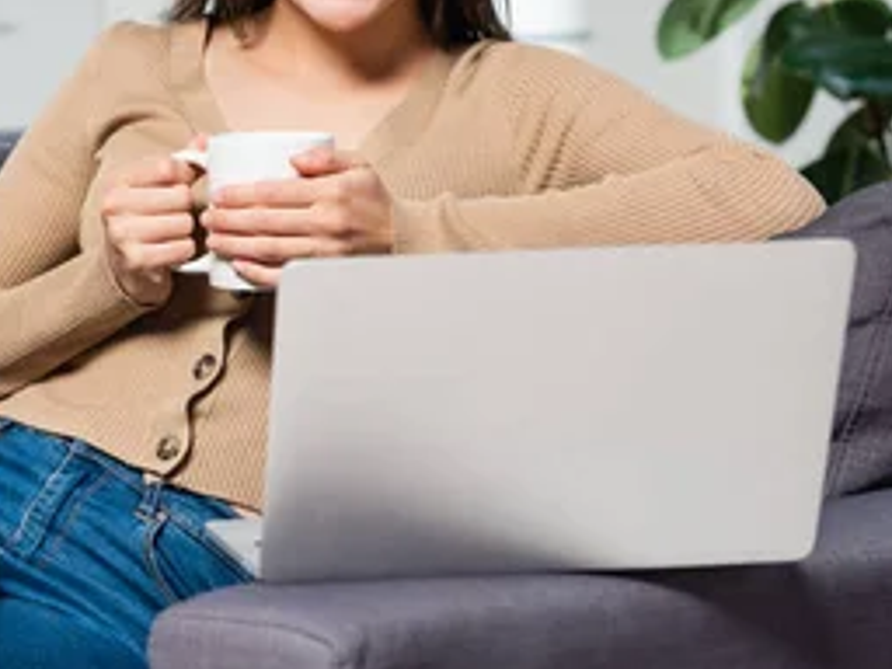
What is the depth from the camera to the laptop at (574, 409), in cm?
175.1
